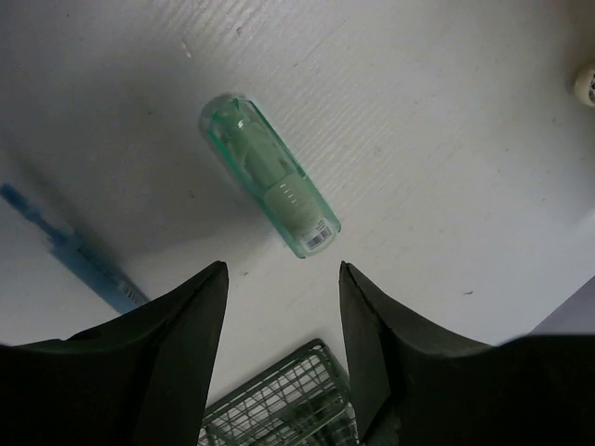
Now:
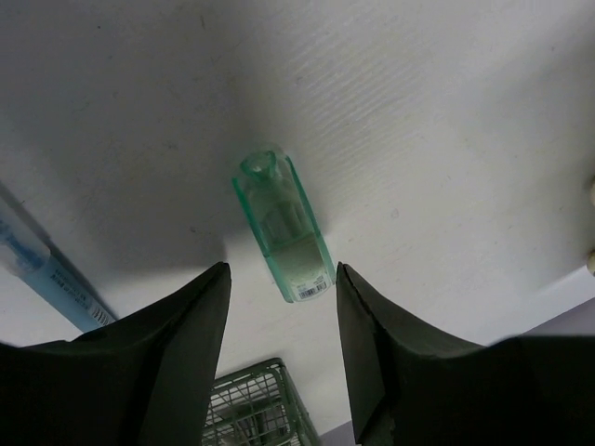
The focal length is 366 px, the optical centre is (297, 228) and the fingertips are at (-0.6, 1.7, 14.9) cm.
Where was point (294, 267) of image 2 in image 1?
[291, 212]
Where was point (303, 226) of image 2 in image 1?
[286, 168]
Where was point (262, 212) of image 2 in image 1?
[242, 156]
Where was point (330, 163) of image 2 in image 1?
[294, 107]
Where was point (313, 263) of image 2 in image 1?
[310, 207]
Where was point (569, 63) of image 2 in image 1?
out of view
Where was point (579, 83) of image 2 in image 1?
out of view
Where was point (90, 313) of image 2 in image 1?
[120, 289]
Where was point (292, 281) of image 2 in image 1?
[294, 229]
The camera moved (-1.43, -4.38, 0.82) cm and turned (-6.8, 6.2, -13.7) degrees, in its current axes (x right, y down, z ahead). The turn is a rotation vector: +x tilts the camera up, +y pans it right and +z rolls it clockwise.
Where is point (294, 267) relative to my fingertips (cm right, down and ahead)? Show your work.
Same point in image 1: (291, 212)
Lens distortion: small
Corrected for the turn = (291, 212) rotated by (6.8, -6.2, 13.7) degrees = (260, 162)
Parallax in y = 162 − 267 = -105 px
Pixels from centre = 162 − 228 = -66 px
Depth = (focal length × move down − pixels from centre × move ahead) / parallax = (366 × (-4.38) − (-66) × 0.82) / (-105) = (-1603.08 − (-54.12)) / (-105) = -1548.96 / (-105) = 14.8 cm
Right of the camera = (x − centre x) × depth / focal length = (294 − 297) × 14.8 / 366 = -0.1 cm
Down from the camera = (y − centre y) × depth / focal length = (267 − 228) × 14.8 / 366 = 1.6 cm
From the fingertips = (right, down, depth) − fingertips = (-0.1, 1.6, 14.8) − (-0.6, 1.7, 14.9) = (0.5, -0.1, -0.1) cm
Would closing now pinch that exact spot? yes
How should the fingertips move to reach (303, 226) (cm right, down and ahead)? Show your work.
Same point in image 1: (286, 168)
Lens distortion: small
Corrected for the turn = (286, 168) rotated by (6.8, -6.2, 13.7) degrees = (266, 116)
Parallax in y = 116 − 226 = -110 px
Pixels from centre = 116 − 228 = -112 px
Depth = (focal length × move down − pixels from centre × move ahead) / parallax = (366 × (-4.38) − (-112) × 0.82) / (-110) = (-1603.08 − (-91.84)) / (-110) = -1511.24 / (-110) = 13.7 cm
Right of the camera = (x − centre x) × depth / focal length = (303 − 297) × 13.7 / 366 = 0.2 cm
Down from the camera = (y − centre y) × depth / focal length = (226 − 228) × 13.7 / 366 = -0.1 cm
From the fingertips = (right, down, depth) − fingertips = (0.2, -0.1, 13.7) − (-0.6, 1.7, 14.9) = (0.8, -1.8, -1.2) cm
Would closing now pinch that exact spot? no
